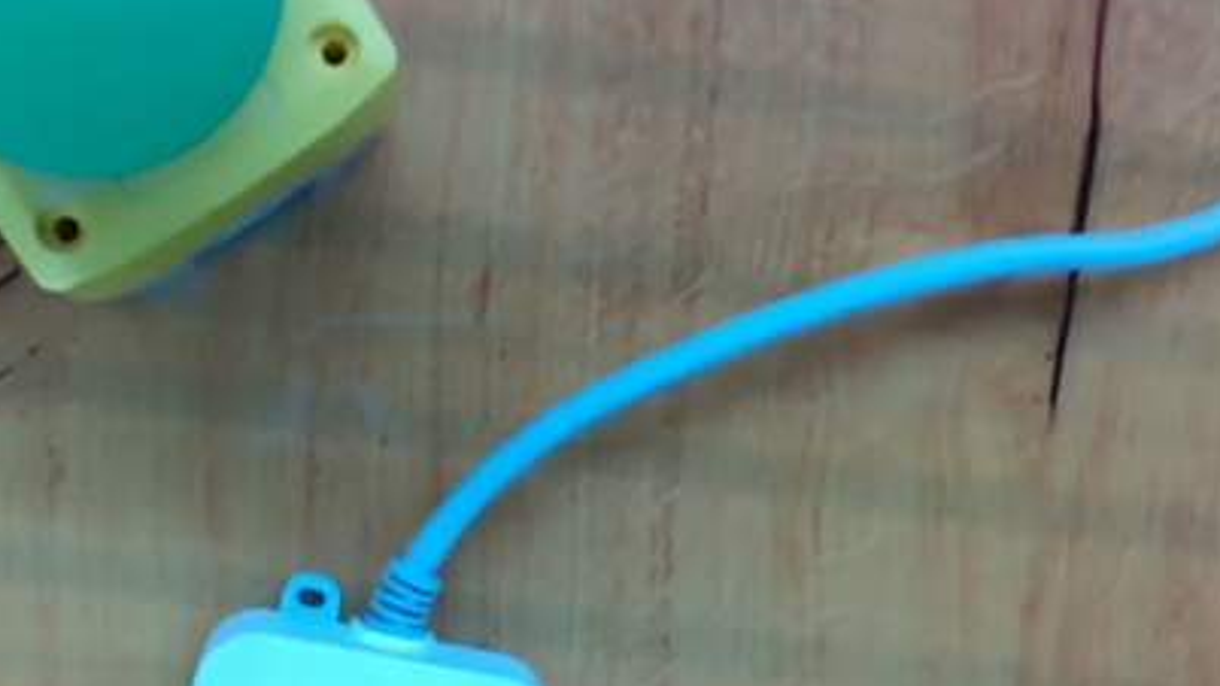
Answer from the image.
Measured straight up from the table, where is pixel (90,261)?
6.6 cm
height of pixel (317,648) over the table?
2.8 cm
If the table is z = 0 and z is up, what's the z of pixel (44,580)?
0.0 cm
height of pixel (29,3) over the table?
8.7 cm
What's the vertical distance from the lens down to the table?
29.5 cm
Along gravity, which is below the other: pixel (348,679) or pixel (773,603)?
pixel (773,603)
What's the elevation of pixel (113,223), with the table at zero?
6.7 cm
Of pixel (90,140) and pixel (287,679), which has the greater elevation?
pixel (90,140)
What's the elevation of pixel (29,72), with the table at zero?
8.6 cm
